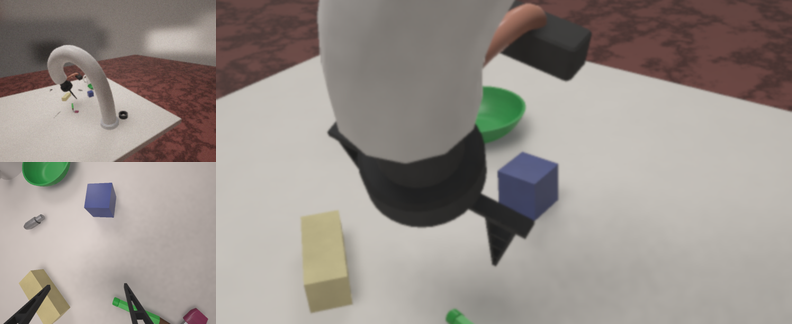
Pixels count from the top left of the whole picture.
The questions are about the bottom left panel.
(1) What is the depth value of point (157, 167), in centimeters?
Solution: approx. 18 centimeters
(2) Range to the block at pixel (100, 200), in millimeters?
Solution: approx. 151 millimeters
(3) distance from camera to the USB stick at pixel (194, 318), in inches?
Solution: approx. 5 inches
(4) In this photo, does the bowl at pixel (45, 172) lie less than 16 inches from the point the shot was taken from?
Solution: yes
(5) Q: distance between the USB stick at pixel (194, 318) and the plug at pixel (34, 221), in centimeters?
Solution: approx. 27 centimeters
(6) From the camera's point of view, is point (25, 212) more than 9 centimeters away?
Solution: yes
